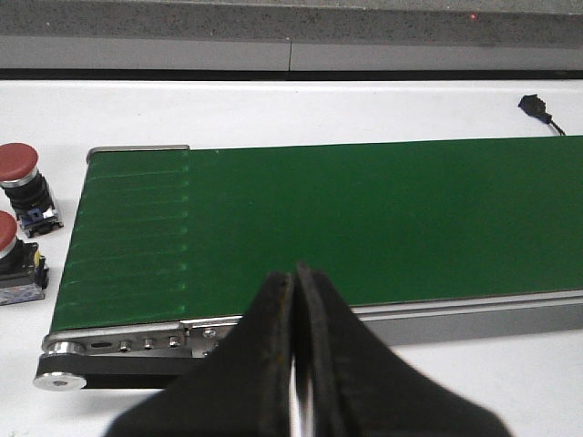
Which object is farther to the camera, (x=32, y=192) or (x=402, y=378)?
(x=32, y=192)

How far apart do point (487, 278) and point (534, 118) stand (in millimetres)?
307

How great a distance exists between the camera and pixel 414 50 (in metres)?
0.537

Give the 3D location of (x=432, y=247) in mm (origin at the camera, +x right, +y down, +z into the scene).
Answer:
(101, 35, 323)

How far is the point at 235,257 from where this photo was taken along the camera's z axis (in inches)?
12.04

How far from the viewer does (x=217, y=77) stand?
1.784ft

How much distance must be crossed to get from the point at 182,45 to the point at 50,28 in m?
0.135

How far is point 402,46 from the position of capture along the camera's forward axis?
0.532 metres

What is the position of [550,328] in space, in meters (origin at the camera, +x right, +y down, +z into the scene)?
(0.208, 0.105, 0.363)

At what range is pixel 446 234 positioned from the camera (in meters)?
0.332

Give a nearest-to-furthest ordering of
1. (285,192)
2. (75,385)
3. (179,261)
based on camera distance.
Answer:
1. (75,385)
2. (179,261)
3. (285,192)

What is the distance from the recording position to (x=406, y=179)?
364 millimetres

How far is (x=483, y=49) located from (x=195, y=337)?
0.477 m

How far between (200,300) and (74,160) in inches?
9.63

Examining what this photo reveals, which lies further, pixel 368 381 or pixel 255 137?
pixel 255 137

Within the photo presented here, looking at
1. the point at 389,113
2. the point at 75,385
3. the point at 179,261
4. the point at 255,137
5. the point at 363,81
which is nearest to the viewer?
the point at 75,385

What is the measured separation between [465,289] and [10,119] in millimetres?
467

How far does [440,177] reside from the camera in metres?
0.368

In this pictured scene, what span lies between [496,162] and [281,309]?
34.6 cm

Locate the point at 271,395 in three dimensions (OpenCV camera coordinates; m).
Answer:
(-0.003, 0.028, 0.063)

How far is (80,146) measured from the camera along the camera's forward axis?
1.492 ft

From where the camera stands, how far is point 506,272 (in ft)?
1.031

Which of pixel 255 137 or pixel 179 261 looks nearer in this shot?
pixel 179 261
